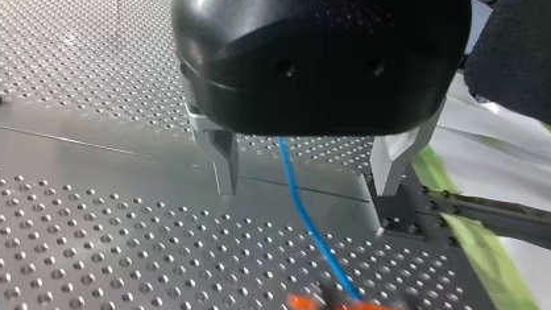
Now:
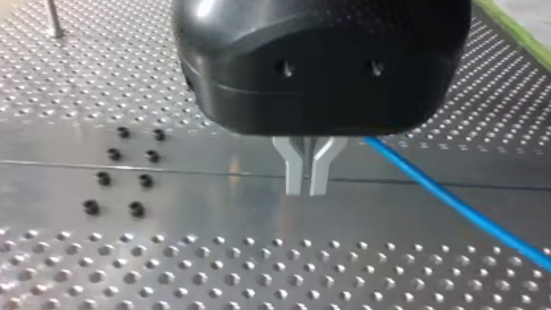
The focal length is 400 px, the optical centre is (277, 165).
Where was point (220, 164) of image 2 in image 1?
[36, 127]
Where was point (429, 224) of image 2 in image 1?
[184, 193]
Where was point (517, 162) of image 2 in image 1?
[297, 168]
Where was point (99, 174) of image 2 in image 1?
out of view
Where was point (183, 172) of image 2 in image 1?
[0, 127]
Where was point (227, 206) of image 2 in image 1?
[19, 154]
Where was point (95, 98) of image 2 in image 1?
out of view
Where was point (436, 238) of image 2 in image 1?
[183, 202]
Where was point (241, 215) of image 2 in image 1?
[27, 162]
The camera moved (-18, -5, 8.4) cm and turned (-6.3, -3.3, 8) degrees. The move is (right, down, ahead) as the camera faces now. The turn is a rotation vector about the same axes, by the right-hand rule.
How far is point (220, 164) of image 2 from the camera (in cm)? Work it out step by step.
Match in image 1: (36, 127)
Lens distortion: small
With the camera's turn undone = (36, 127) rotated by (6.3, 3.3, -8) degrees = (58, 116)
Parallax in x = 58 - 220 = -162 px
Pixels from centre = 58 - 277 = -219 px
Depth = (focal length * move right - pixels from centre * move ahead) / parallax = (400 * (-18) - (-219) * 8.4) / (-162) = (-7200 - (-1839.6)) / (-162) = -5360.4 / (-162) = 33.1 cm
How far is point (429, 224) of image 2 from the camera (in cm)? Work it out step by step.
Match in image 1: (184, 193)
Lens distortion: small
With the camera's turn undone = (184, 193) rotated by (6.3, 3.3, -8) degrees = (210, 160)
Parallax in x = 210 - 429 = -219 px
Pixels from centre = 210 - 277 = -67 px
Depth = (focal length * move right - pixels from centre * move ahead) / parallax = (400 * (-18) - (-67) * 8.4) / (-219) = (-7200 - (-562.8)) / (-219) = -6637.2 / (-219) = 30.3 cm
